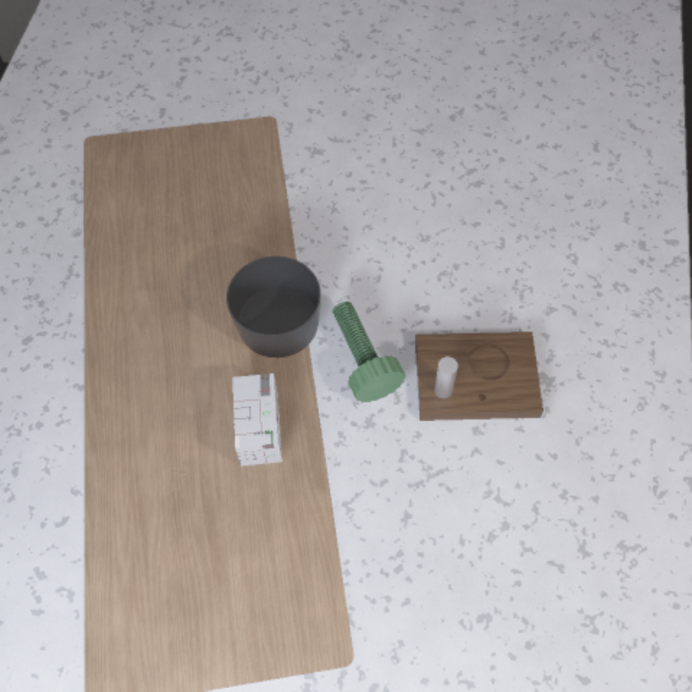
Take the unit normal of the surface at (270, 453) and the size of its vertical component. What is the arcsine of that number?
0°.
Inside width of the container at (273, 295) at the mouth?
8.0cm.
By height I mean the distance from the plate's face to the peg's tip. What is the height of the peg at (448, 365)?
4.6cm.
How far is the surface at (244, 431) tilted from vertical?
90°.
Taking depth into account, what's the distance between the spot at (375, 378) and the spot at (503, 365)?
12.5cm.
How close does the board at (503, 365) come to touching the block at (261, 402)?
12.2cm.
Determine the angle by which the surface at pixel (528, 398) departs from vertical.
90°.
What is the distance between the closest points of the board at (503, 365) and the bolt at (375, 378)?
1.3cm.
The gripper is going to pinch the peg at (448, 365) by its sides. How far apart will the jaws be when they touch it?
1.6cm.
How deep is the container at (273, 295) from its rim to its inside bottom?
4.2cm.
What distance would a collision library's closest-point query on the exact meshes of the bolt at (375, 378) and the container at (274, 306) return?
1.1cm.
